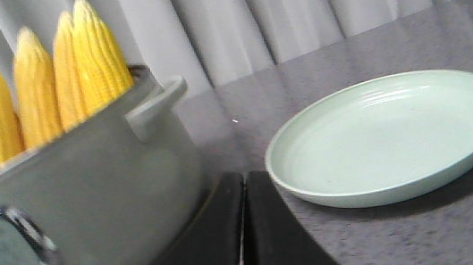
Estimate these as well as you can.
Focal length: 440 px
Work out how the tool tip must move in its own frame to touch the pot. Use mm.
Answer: About 122 millimeters left, 124 millimeters down and 160 millimeters forward.
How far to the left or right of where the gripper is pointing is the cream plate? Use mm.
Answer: I'd say 128 millimeters right.
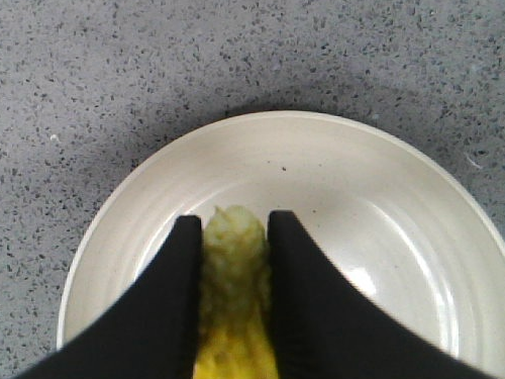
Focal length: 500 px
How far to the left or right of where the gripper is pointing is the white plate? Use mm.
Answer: I'd say 79 millimeters right.
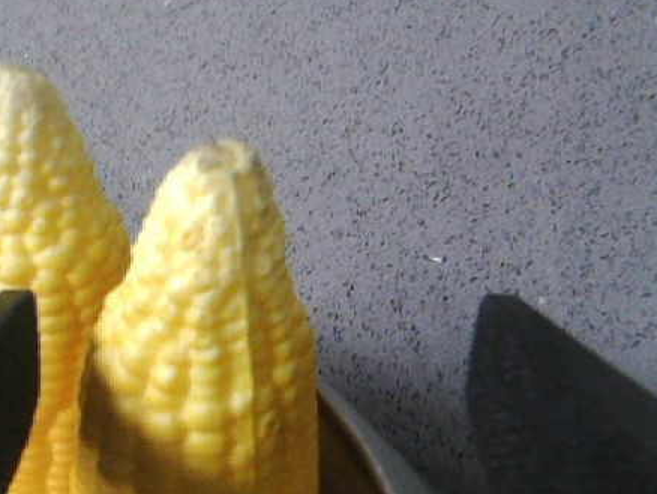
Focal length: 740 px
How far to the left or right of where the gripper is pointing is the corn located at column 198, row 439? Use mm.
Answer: I'd say 10 millimeters left.
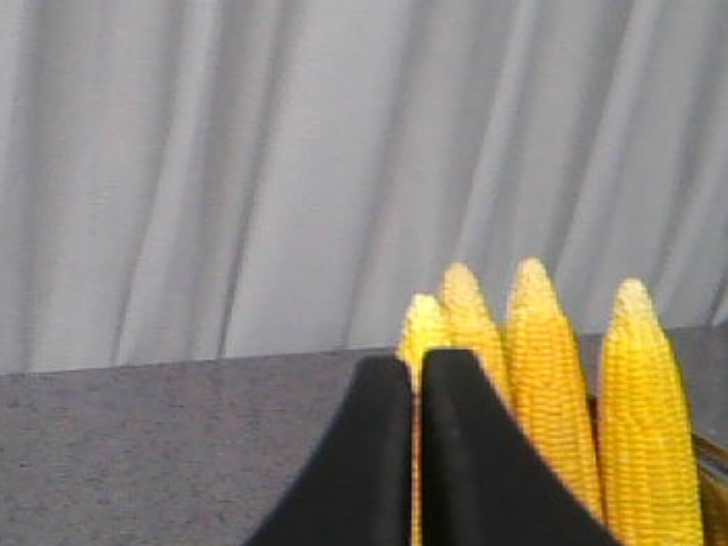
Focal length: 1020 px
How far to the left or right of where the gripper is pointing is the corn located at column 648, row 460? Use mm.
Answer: I'd say 125 millimeters right.
